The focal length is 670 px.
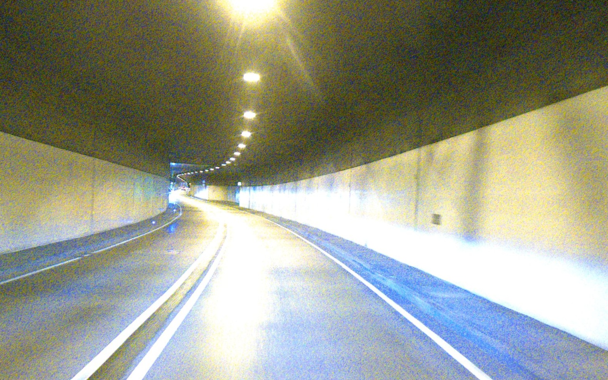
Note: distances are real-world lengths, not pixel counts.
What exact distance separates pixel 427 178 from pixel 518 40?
5300 millimetres

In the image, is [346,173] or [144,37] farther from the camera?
[346,173]

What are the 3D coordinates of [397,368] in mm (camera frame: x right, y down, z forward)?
(890, 1620, 6350)

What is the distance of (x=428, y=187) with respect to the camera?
14.7 m

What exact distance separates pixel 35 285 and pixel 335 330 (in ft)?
21.1

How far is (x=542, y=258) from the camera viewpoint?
8.59 m

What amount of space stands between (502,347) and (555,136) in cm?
286

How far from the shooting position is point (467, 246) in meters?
11.7

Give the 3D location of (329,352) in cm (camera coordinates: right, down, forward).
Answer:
(26, 161, 693)

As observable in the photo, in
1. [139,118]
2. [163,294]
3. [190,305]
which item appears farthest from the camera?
[139,118]

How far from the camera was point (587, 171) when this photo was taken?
7.51 meters

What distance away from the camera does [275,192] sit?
59.7 meters

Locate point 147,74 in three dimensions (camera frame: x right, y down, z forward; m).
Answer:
(-4.44, -3.12, 18.92)

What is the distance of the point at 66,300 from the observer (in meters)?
10.2

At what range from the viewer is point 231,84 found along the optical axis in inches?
810

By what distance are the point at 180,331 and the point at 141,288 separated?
4097 mm

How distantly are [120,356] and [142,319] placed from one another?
6.65ft

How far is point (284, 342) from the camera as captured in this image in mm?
7392

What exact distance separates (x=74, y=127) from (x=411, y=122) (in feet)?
36.5

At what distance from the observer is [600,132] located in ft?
23.9

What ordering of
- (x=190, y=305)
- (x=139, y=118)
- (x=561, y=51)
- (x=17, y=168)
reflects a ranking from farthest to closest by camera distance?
(x=139, y=118) → (x=17, y=168) → (x=190, y=305) → (x=561, y=51)

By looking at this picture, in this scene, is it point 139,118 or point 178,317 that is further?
point 139,118

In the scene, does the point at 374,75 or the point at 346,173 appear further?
the point at 346,173
